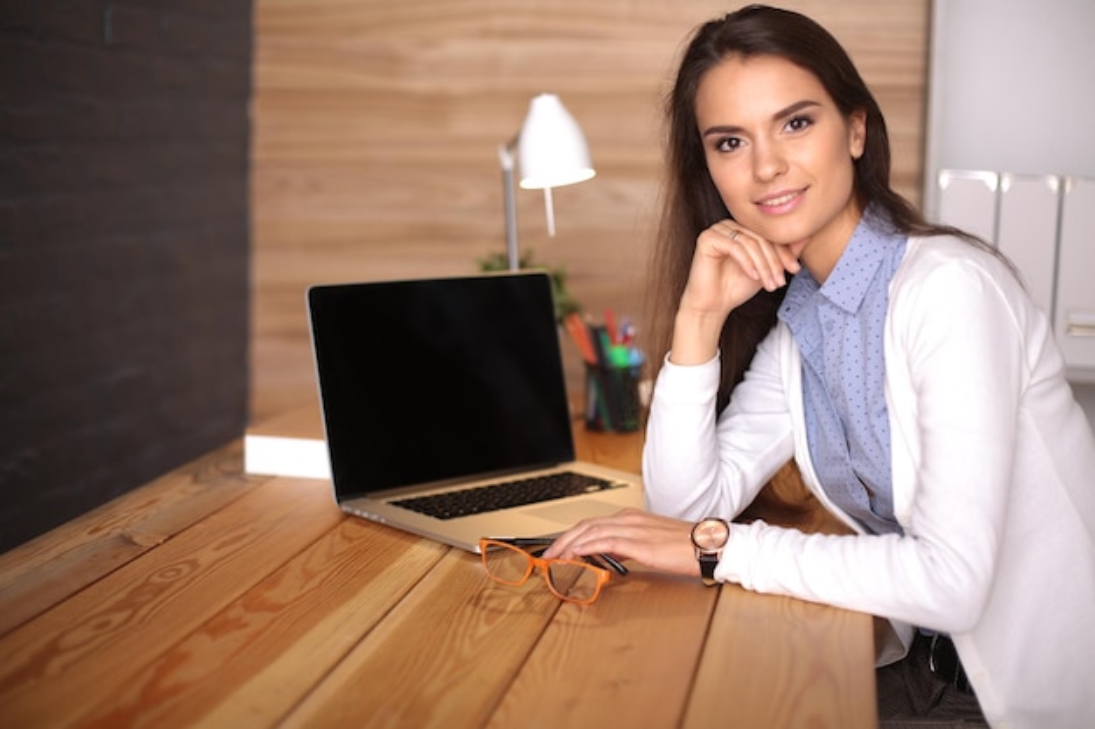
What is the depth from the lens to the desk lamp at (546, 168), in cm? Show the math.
Opposite edges: (555, 94), (514, 271)
Physical span across the view ≈ 26.5 cm
Span in the image = √((555 − 514)² + (271 − 94)²) = 182 px
Focal length ≈ 1230 px
Distance from the camera = focal length × physical span ÷ span in the image = 1230 × 26.5 ÷ 182 = 179.1 cm
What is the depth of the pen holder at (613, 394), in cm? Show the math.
Opposite edges: (614, 367), (614, 432)
Physical span across the view ≈ 10.3 cm
Span in the image = 432 − 367 = 65 px
Distance from the camera = focal length × physical span ÷ span in the image = 1230 × 10.3 ÷ 65 = 194.9 cm
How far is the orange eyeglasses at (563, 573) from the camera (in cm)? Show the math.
Opposite edges: (482, 538), (624, 576)
Physical span across the view ≈ 14.4 cm
Span in the image = √((624 − 482)² + (576 − 538)²) = 147 px
Distance from the camera = focal length × physical span ÷ span in the image = 1230 × 14.4 ÷ 147 = 120.5 cm
